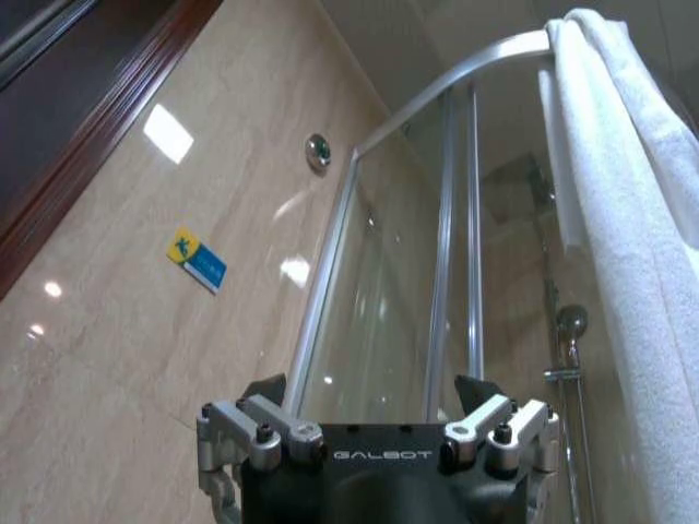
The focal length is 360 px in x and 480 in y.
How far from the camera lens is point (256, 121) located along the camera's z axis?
97.5 centimetres

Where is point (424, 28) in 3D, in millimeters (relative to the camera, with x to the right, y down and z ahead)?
(247, -645, 1274)

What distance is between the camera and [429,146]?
1.03m

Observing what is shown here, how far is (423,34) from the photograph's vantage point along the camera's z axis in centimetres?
128.8

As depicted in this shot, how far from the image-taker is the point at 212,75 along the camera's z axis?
2.967 ft

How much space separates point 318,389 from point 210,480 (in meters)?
0.71

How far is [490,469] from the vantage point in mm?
124

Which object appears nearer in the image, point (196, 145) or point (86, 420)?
point (86, 420)

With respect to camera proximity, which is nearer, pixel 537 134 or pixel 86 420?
pixel 86 420

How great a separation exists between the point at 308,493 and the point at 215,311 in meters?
0.71

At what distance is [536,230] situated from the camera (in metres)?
1.60

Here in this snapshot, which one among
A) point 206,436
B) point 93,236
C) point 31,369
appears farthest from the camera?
point 93,236

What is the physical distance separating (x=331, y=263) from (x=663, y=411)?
0.76 m

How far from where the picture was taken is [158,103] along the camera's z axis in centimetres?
78.4

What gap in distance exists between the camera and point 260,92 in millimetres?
1014

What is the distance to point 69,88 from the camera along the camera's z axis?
2.430 ft

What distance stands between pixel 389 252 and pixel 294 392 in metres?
0.49

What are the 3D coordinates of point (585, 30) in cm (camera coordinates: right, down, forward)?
(51.6, -40.2, 79.7)

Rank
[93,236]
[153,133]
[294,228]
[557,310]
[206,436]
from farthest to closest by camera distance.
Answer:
[557,310], [294,228], [153,133], [93,236], [206,436]

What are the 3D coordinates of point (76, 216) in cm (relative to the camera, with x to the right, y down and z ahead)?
(-49.0, -6.9, 62.2)

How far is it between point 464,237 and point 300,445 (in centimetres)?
65.2

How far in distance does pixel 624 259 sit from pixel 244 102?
2.897ft

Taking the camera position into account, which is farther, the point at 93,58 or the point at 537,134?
the point at 537,134
